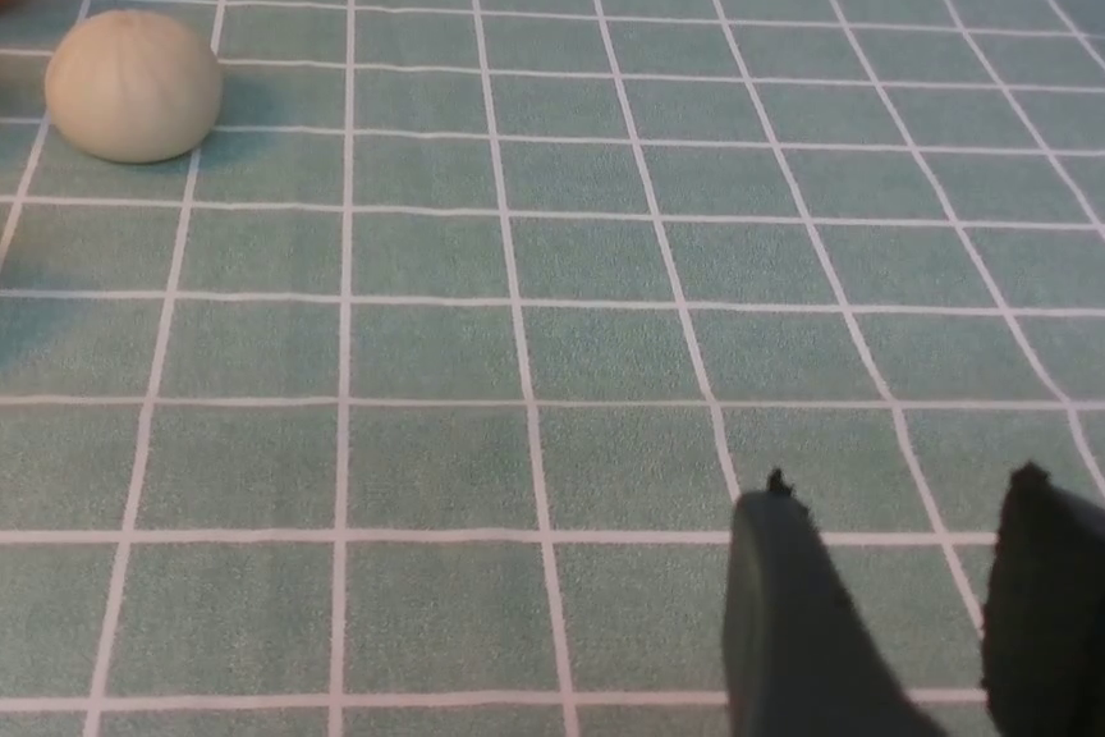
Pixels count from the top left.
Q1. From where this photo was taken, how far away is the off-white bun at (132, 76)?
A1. 0.344 m from the camera.

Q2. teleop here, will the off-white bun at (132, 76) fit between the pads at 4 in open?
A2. yes

